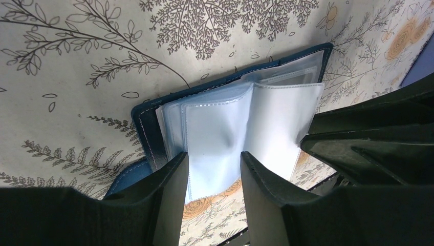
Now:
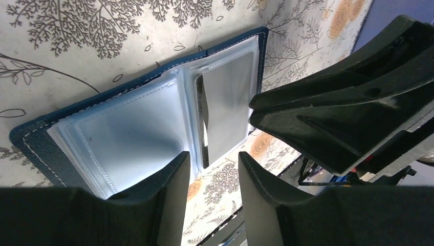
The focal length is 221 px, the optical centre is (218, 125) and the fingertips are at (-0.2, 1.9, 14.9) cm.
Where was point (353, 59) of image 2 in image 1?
[418, 90]
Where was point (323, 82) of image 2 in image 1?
[380, 110]
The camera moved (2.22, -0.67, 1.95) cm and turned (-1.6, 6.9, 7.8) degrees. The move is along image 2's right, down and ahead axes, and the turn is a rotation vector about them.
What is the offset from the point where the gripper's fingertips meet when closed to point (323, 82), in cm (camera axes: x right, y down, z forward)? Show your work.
Match in image 1: (380, 110)
Lens distortion: too large to triangulate
Estimated depth ~ 16.5 cm
Right of the camera ~ 8.0 cm
Down from the camera ~ -3.2 cm
Offset = (right, down, depth) - fingertips = (8.0, -3.2, 16.5) - (-0.2, 1.9, 14.9) = (8.2, -5.1, 1.6) cm
Between the fingers? no
